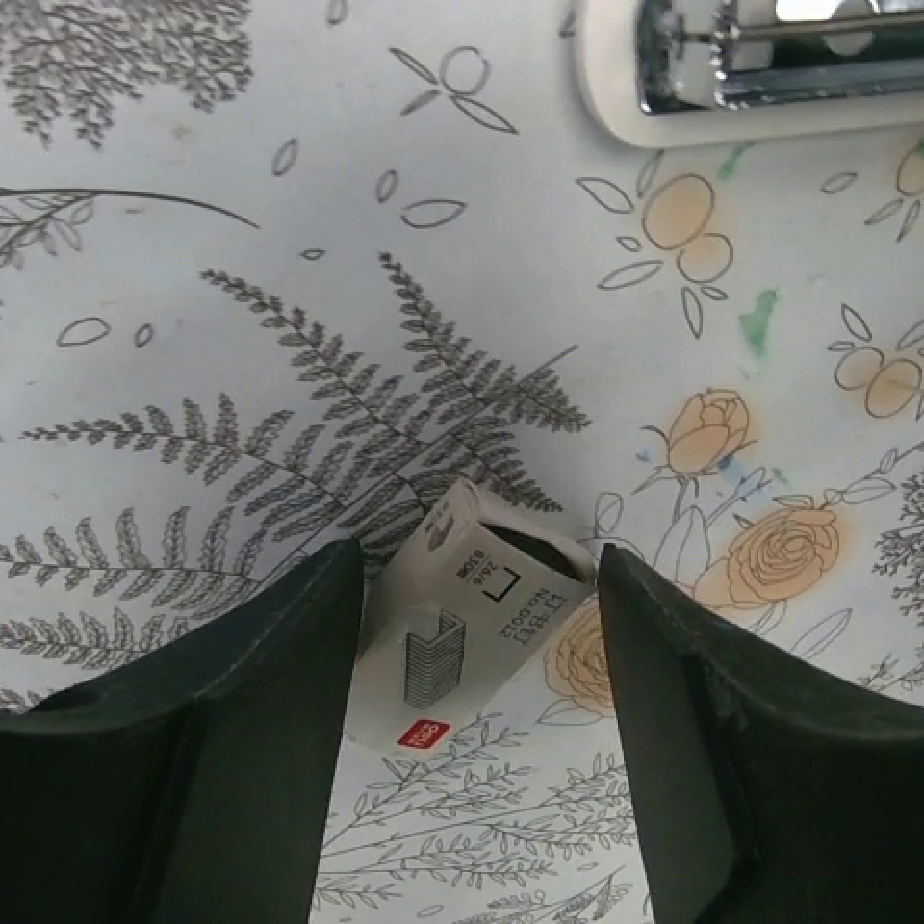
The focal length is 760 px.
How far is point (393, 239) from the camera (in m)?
0.121
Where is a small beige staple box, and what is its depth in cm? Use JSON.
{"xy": [484, 582], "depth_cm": 13.6}
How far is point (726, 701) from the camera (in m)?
0.074
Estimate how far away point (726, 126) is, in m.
0.112
